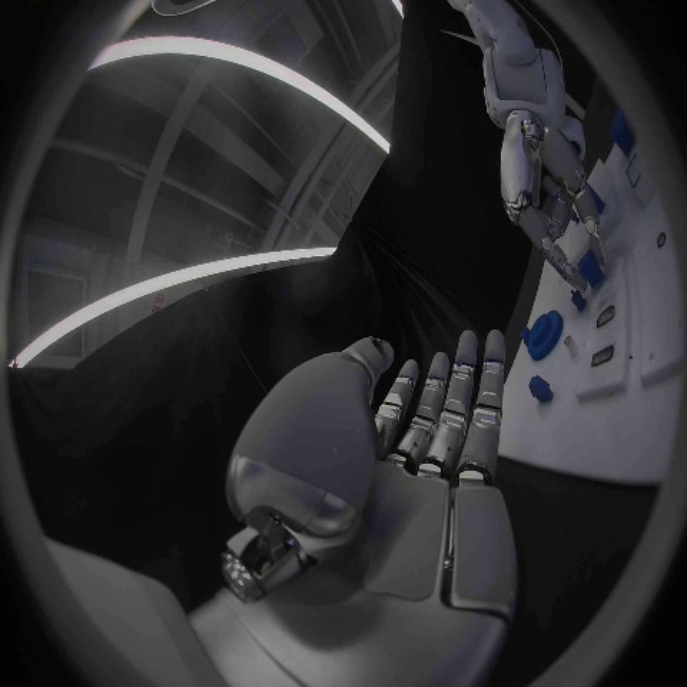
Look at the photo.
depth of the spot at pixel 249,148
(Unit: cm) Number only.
147.1
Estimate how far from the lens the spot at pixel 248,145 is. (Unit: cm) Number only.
144.1
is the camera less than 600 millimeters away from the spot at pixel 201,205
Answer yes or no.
no
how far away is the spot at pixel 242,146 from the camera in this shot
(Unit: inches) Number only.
55.4
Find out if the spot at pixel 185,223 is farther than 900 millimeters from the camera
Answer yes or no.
yes
